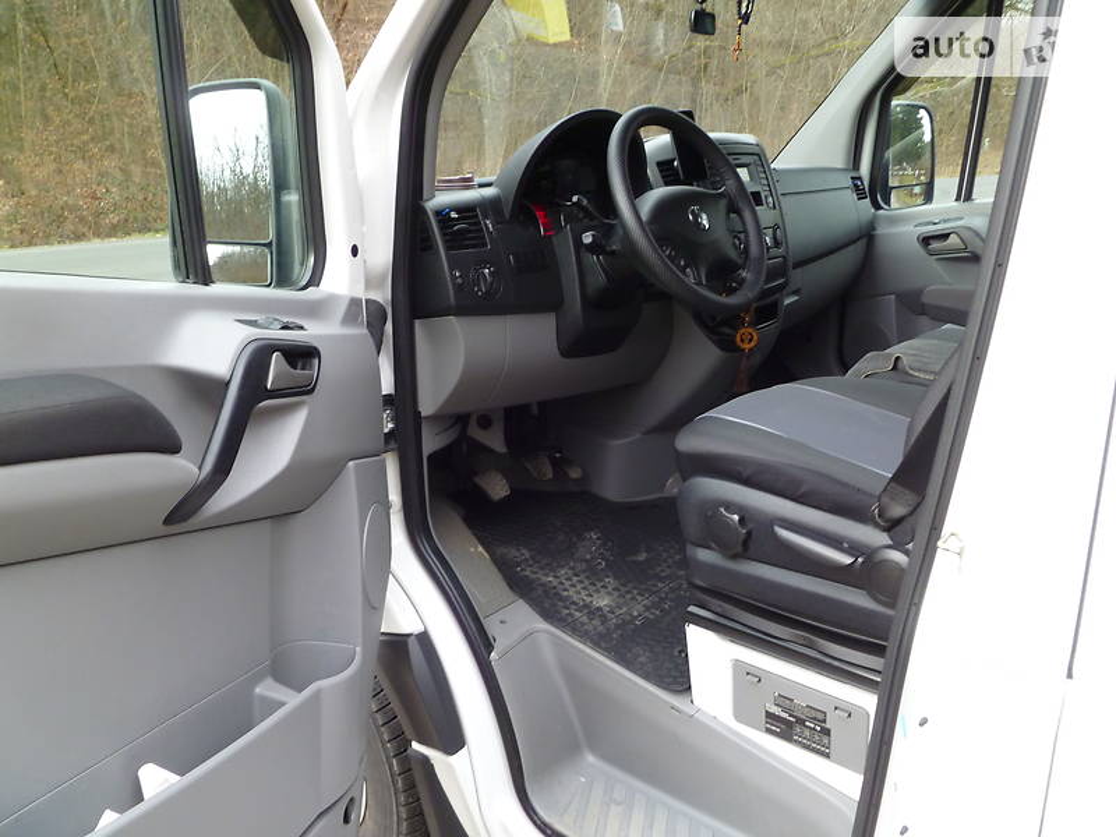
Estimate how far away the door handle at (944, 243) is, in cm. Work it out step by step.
Edges: (921, 245), (966, 243)
Physical span: about 12.3 cm
Span in the image = sqrt((966 - 921)^2 + (245 - 243)^2) = 45 px
Focal length: about 900 px
Depth = focal length * physical span / span in the image = 900 * 12.3 / 45 = 246.0 cm
